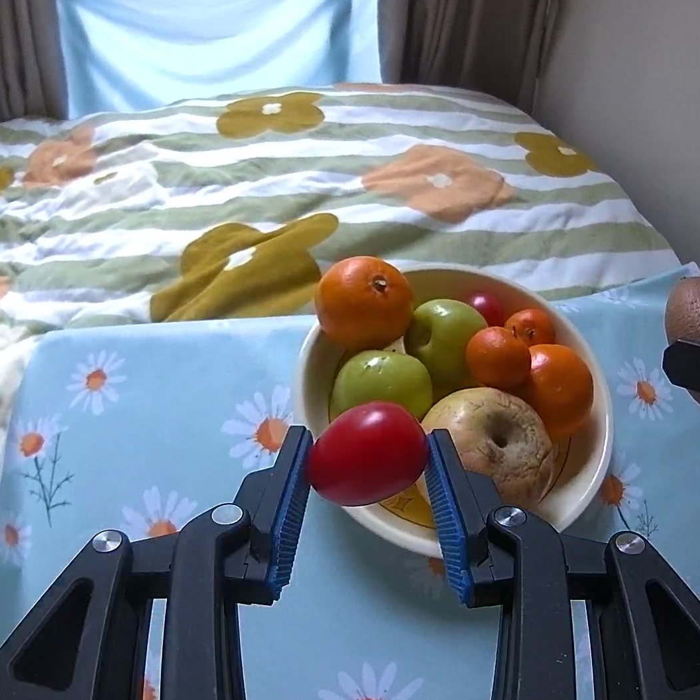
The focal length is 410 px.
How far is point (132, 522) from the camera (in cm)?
19.8
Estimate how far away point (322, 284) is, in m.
0.23
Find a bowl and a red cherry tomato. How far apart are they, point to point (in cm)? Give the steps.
Bowl: pixel (323, 352), depth ≈ 24.9 cm
Red cherry tomato: pixel (370, 454), depth ≈ 10.5 cm
Difference in the image plane ≈ 3.5 cm
Depth difference = 24.9 - 10.5 = 14.4 cm
Total distance = √(difference in the image plane² + depth difference²) = √(3.5² + 14.4²) = 14.8 cm
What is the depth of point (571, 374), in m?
0.21
